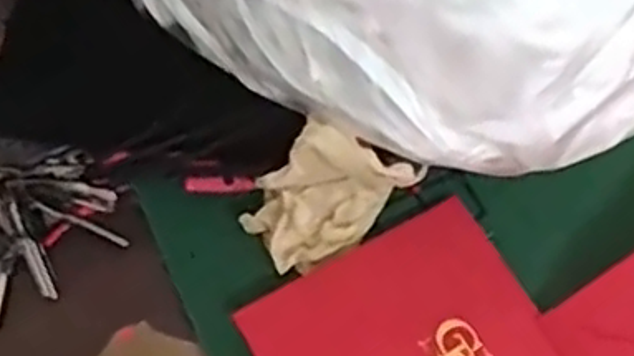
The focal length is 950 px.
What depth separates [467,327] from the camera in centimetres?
48.3

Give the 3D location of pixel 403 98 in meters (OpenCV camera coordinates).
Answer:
(0.036, -0.034, 0.402)

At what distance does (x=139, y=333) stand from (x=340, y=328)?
0.338 feet

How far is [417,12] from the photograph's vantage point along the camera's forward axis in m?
0.395

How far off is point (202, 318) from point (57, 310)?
0.079 m

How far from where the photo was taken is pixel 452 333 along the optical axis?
0.480 metres

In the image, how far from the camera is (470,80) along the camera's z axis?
406mm

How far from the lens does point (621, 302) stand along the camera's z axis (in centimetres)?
47.7

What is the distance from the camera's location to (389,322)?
0.481m

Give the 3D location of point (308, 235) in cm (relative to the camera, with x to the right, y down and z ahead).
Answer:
(-0.4, 3.0, 49.2)

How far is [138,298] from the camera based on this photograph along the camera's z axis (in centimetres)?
50.7

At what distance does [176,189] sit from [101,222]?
0.142ft

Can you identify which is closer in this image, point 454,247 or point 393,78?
point 393,78

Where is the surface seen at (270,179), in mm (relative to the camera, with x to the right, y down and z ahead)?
(-24, 1, 485)

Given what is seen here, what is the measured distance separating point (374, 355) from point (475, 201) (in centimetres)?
10.3

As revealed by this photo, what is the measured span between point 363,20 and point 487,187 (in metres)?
0.158

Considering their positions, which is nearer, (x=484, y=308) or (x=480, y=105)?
(x=480, y=105)

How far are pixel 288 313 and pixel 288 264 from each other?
0.094 feet

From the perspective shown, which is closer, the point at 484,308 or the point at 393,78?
the point at 393,78

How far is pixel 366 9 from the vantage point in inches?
15.61

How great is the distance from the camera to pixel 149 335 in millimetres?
488
